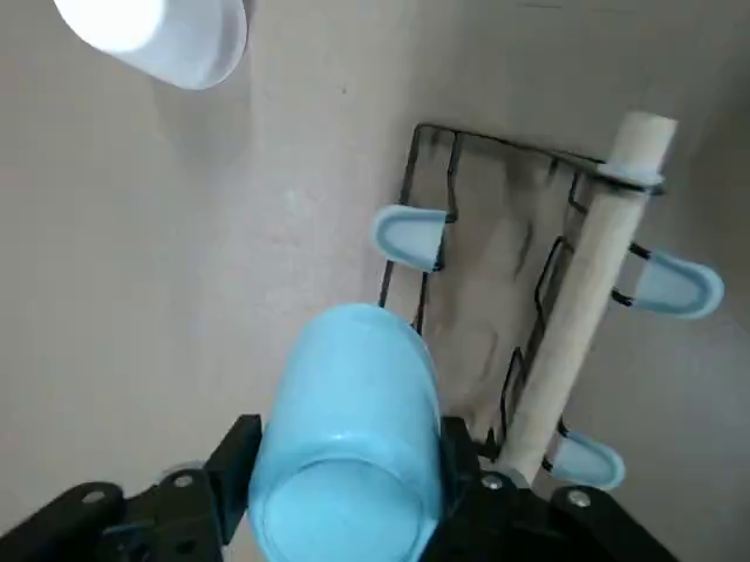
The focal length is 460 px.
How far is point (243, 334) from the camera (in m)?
0.35
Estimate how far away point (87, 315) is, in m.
0.35
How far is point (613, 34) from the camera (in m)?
0.27
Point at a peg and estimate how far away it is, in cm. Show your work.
Location: (409, 233)
Endpoints: (370, 232), (441, 242)
Span in the image = √((441 − 370)² + (242 − 232)²) = 72 px
Physical span ≈ 2.4 cm
Distance from the camera = focal length × physical span / span in the image = 460 × 2.4 / 72 = 15.3 cm
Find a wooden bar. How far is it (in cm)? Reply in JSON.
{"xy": [586, 281], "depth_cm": 12.6}
